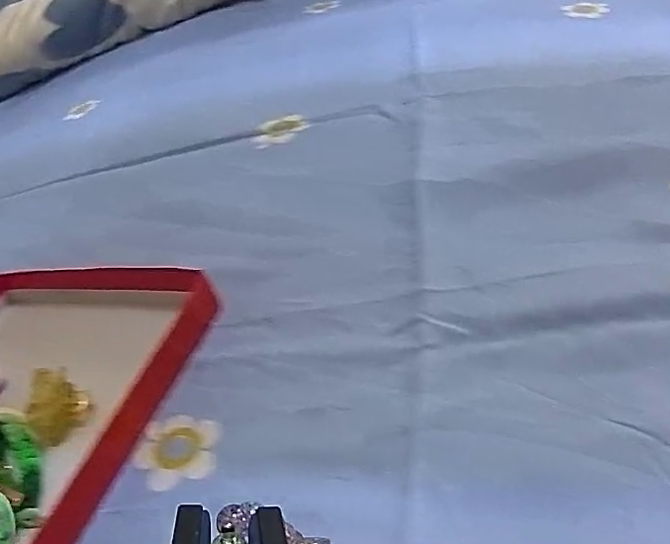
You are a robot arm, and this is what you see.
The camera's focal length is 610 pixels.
| closest to lens, the point at column 38, row 190 or the point at column 472, row 209 | point at column 472, row 209 |
| distance from camera to the point at column 261, row 97 (centimeters) | 56 |
| deeper object, the point at column 642, row 228 vs the point at column 42, row 337 | point at column 42, row 337 |
